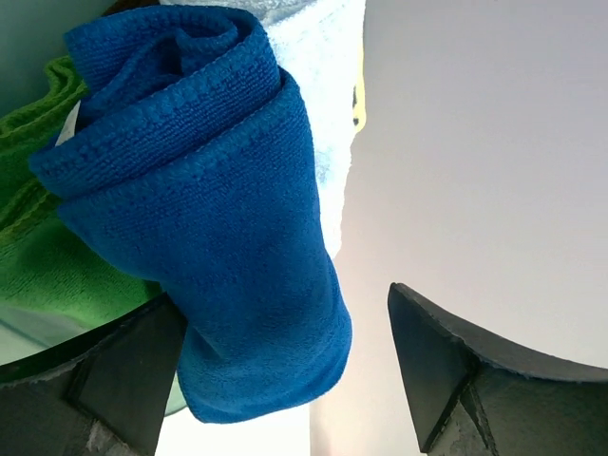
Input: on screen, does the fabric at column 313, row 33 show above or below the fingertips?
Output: above
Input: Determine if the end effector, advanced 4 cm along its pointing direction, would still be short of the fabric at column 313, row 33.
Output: yes
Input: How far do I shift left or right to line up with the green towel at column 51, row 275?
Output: left 9.2 cm
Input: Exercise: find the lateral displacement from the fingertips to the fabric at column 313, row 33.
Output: right 1.0 cm
